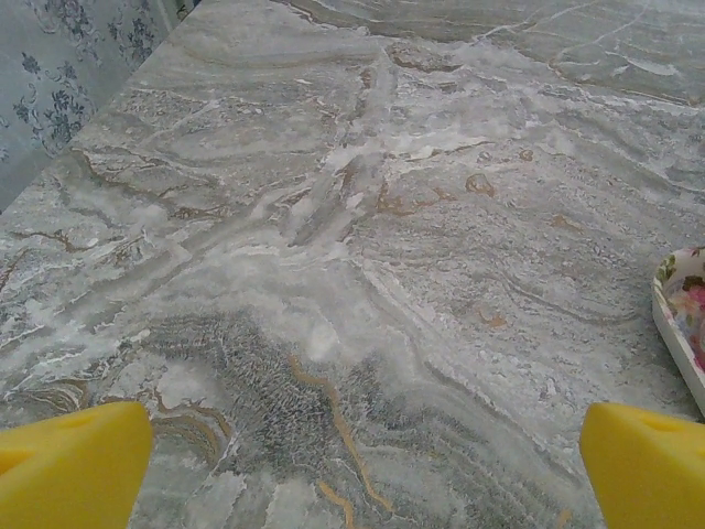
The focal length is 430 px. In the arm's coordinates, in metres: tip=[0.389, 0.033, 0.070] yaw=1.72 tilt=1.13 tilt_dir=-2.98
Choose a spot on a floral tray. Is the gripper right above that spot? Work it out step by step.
Floral tray: at (679, 281)
Going straight down, the gripper lands at: (371, 484)
Error right in the image ≈ 0.117 m
Error up in the image ≈ 0.064 m
Image right, in the arm's axes = (cos(yaw), sin(yaw)) = (cos(1.72), sin(1.72)) = (-0.149, 0.989)
Image up, in the arm's axes = (-sin(yaw), cos(yaw)) = (-0.989, -0.149)
Move = error right × image right + error up × image up = 0.117 × (-0.149, 0.989) + 0.064 × (-0.989, -0.149) = (-0.081, 0.106) m
New position = tip + move = (0.389, 0.033) + (-0.081, 0.106) = (0.308, 0.139) m
Distance to move = √((-0.081)² + 0.106²) = 0.133 m
Lined up (within 0.02 m)? 0.133 ≥ 0.02, so no
